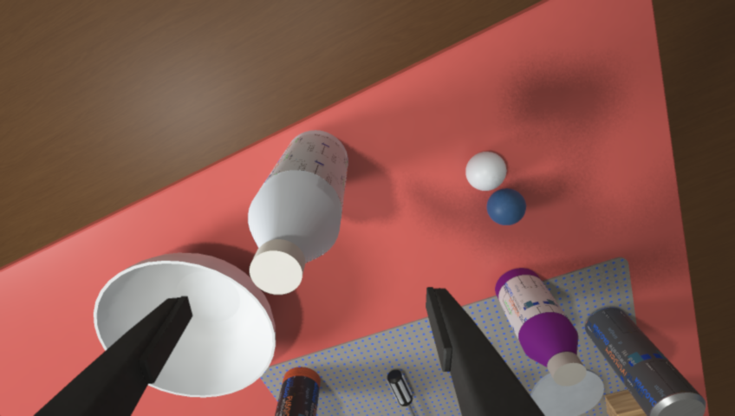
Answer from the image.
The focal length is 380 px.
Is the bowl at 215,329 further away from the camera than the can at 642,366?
yep
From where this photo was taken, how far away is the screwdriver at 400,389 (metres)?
Approximately 0.519 metres.
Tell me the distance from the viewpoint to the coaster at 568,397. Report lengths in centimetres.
Looks like 55.3 centimetres.
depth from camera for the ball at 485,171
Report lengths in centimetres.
Looks like 37.2 centimetres.
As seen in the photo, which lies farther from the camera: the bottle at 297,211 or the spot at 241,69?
It would be the spot at 241,69.
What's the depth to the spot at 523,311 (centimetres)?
40.5 centimetres.
